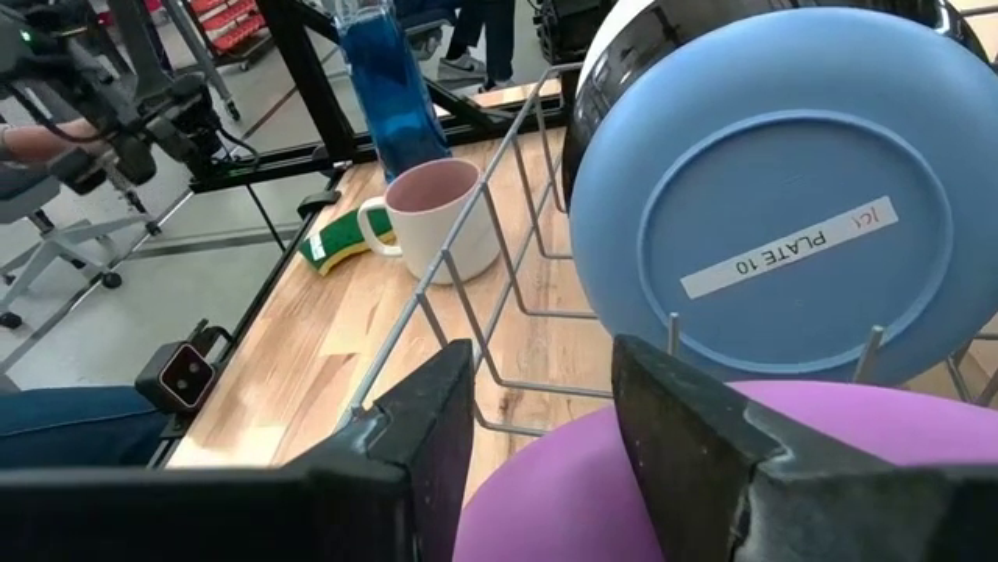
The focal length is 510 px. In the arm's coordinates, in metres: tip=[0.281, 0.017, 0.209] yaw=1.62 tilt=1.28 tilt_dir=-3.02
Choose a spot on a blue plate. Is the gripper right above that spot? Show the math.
Blue plate: pixel (774, 203)
Spot straight below the gripper: below the picture
Error right in the picture ≈ 0.096 m
Error up in the picture ≈ 0.111 m
Picture right, in the arm's axes = (cos(yaw), sin(yaw)) = (cos(1.62), sin(1.62)) = (-0.049, 0.999)
Picture up, in the arm's axes = (-sin(yaw), cos(yaw)) = (-0.999, -0.049)
Move = error right × picture right + error up × picture up = 0.096 × (-0.049, 0.999) + 0.111 × (-0.999, -0.049) = (-0.116, 0.090) m
Target = tip + move = (0.281, 0.017) + (-0.116, 0.090) = (0.165, 0.107) m
Length of the move = √((-0.116)² + 0.090²) = 0.147 m
Lined up (within 0.02 m)? 0.147 ≥ 0.02, so no
